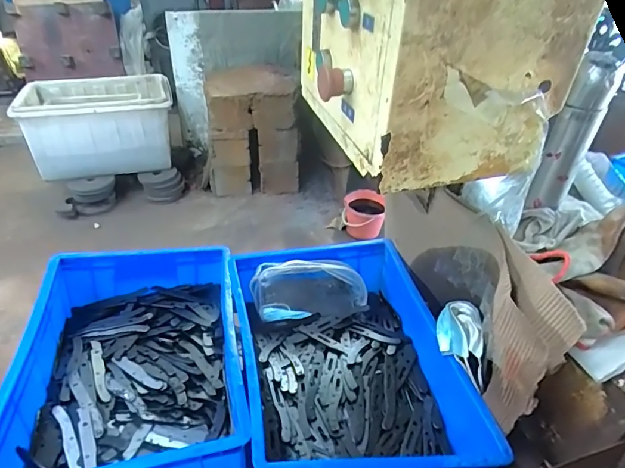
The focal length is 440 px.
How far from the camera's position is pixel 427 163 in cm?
46.1

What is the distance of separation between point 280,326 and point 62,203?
1.772m

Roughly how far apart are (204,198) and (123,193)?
419 millimetres

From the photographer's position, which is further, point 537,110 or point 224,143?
point 224,143

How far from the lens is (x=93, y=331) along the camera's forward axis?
2.379 ft

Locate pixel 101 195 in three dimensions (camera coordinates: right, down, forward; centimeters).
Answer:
(-107.2, -19.5, 218.4)

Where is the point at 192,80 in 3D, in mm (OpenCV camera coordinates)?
(-693, -886, 2489)

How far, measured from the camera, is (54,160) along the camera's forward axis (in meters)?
2.031

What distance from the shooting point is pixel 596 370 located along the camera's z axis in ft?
1.542

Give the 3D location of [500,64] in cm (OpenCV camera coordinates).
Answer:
(17.5, -15.9, 41.3)

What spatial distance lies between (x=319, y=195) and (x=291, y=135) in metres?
0.355

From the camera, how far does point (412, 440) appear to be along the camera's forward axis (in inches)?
24.45

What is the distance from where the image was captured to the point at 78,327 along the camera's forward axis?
73.2cm

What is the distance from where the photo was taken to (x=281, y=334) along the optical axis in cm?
75.8

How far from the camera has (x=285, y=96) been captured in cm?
213.3

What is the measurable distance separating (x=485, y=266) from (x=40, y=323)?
64.3 cm

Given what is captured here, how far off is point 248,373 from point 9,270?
72.39 inches

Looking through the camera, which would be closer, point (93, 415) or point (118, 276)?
point (93, 415)

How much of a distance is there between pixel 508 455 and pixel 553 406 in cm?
9.7

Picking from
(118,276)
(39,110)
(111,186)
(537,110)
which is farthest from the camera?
(111,186)

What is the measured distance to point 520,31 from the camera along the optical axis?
39.8 centimetres

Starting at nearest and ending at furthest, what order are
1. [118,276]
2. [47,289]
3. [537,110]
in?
[537,110]
[47,289]
[118,276]
